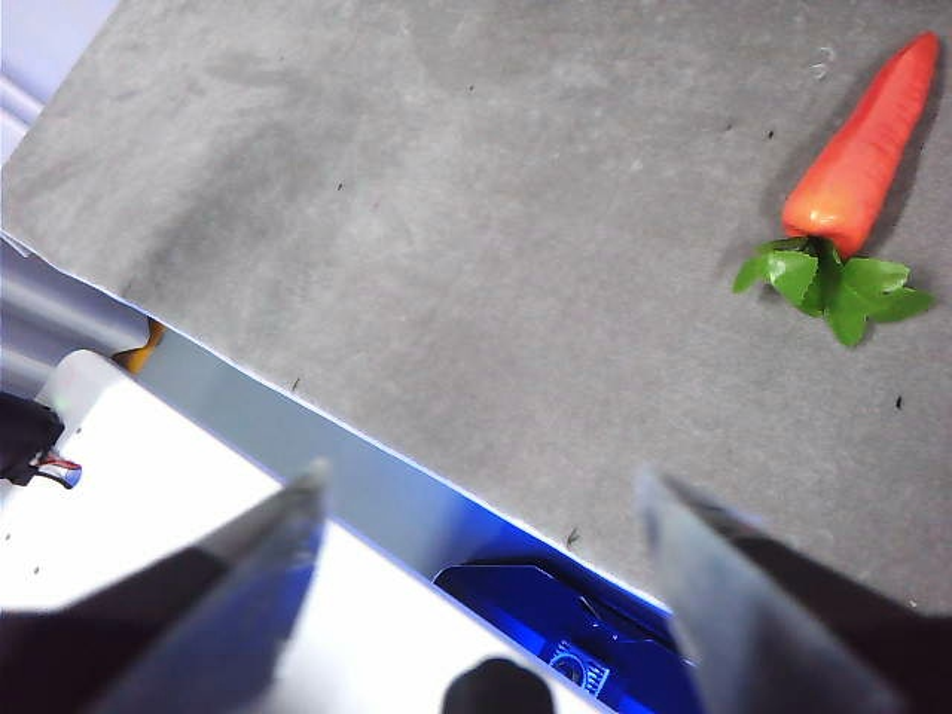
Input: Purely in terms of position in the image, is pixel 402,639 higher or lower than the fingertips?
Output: Lower
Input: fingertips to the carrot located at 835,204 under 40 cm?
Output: Yes
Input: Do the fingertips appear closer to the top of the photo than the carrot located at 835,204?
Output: No
